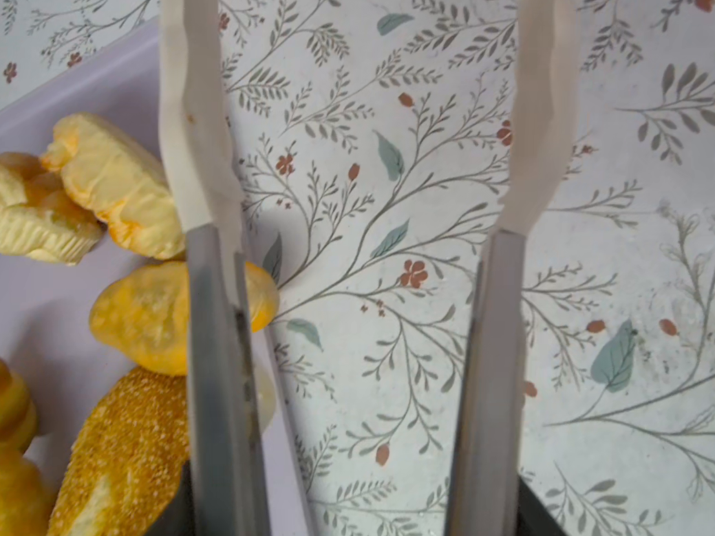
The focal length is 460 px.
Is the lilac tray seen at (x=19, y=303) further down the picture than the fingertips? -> No
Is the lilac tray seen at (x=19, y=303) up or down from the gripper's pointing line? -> Down
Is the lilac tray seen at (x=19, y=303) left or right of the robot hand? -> Left
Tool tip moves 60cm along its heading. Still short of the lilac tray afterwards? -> No
